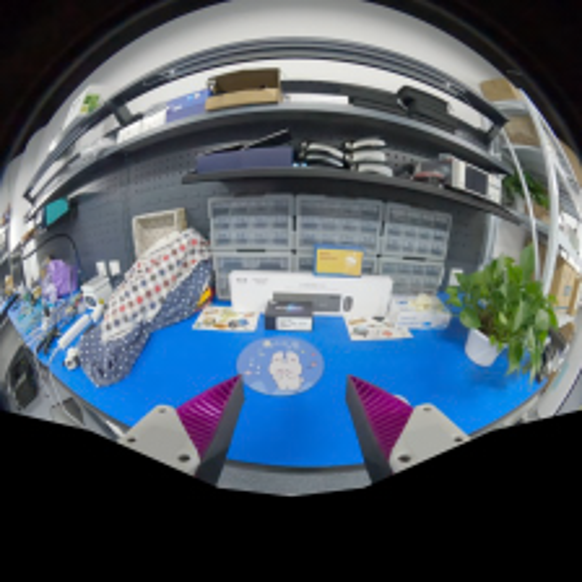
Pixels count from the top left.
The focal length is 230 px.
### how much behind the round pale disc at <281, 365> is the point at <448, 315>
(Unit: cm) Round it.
10 cm

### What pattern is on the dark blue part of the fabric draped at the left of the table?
Dots

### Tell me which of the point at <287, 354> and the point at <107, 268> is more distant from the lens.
the point at <107, 268>

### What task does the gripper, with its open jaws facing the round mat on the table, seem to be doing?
Unclear

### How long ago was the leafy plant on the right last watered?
Can't tell from the photo

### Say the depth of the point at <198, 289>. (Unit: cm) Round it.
73 cm

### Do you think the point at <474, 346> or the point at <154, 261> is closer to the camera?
the point at <474, 346>

